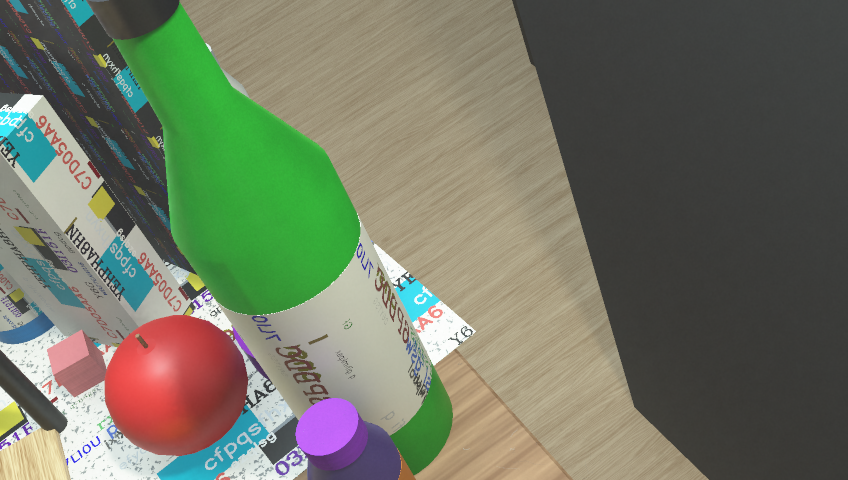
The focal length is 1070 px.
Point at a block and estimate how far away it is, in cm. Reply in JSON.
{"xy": [77, 363], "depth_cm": 66.8}
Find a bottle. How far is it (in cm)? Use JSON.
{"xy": [278, 239], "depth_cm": 43.7}
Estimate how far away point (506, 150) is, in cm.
210.0
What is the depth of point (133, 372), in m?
0.58
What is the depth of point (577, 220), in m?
1.92
